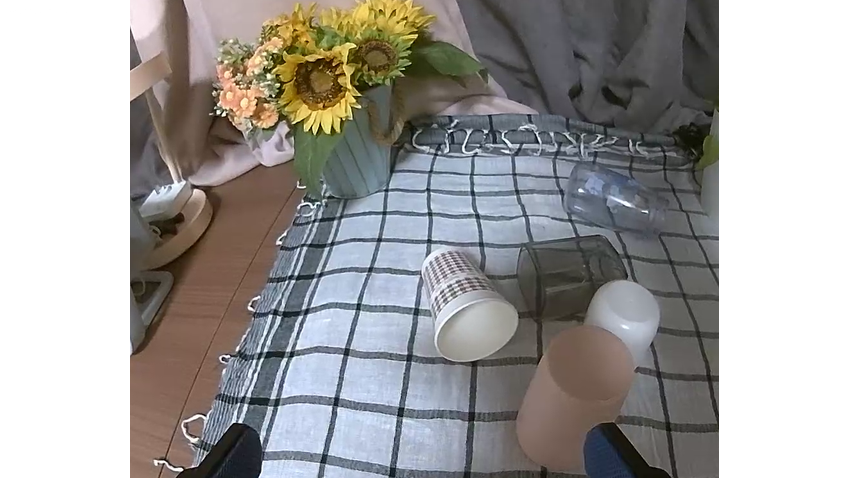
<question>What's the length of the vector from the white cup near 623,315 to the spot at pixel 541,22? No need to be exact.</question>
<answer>Roughly 41 centimeters.</answer>
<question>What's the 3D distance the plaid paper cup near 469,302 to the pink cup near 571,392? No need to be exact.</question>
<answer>Roughly 12 centimeters.</answer>
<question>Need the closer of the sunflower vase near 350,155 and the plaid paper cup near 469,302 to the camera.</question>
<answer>The plaid paper cup.</answer>
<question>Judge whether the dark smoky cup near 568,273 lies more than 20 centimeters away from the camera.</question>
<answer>Yes.</answer>
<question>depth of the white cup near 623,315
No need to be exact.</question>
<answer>Roughly 29 centimeters.</answer>
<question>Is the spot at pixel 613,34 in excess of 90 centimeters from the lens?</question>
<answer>No.</answer>
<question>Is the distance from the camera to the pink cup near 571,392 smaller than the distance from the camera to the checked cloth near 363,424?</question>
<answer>Yes.</answer>
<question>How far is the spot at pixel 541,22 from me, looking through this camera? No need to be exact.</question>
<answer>Roughly 47 centimeters.</answer>
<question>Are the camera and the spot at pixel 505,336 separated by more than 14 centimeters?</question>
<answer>Yes.</answer>
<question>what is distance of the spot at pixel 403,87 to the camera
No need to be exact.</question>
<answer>Roughly 58 centimeters.</answer>
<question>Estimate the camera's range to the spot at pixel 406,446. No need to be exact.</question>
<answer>Roughly 28 centimeters.</answer>
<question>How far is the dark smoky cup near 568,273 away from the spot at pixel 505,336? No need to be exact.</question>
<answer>Roughly 11 centimeters.</answer>
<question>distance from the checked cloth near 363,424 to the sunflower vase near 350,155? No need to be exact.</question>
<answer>Roughly 34 centimeters.</answer>
